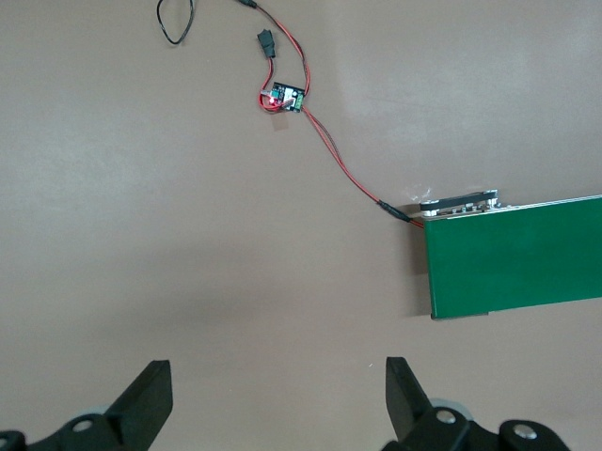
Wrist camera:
Let me know the depth of the spot at pixel [310, 78]. In centimetres, please. Reply in plain English.

By my estimate, the spot at pixel [310, 78] is 55.6 cm from the camera.

Calculate the distance from the spot at pixel [534, 338] to the spot at pixel [315, 303]. In centimetres, please. Reply in plain English.

The estimated distance from the spot at pixel [315, 303] to the spot at pixel [534, 338] is 37.8 cm.

How far away does the spot at pixel [534, 338] sit from the point where this was shot? In centimetres, please. Reply in plain English.

Looking through the camera, the spot at pixel [534, 338] is about 61.5 cm away.

What's the depth to the spot at pixel [315, 303]? In centimetres, please. Reply in plain English.

The camera sees the spot at pixel [315, 303] at a depth of 61.4 cm.

Is the spot at pixel [187, 183] at less than 20 cm from the camera?

no

what is distance of the spot at pixel [308, 329] to the camera
In centimetres, please. Reply in plain English.

The photo places the spot at pixel [308, 329] at a depth of 62.2 cm.

How far does the camera sit from the spot at pixel [269, 436]? In centimetres, please. Reply in plain English.

The photo places the spot at pixel [269, 436] at a depth of 65.6 cm.

The spot at pixel [169, 142]: more than 24 cm from the lens or not?

yes

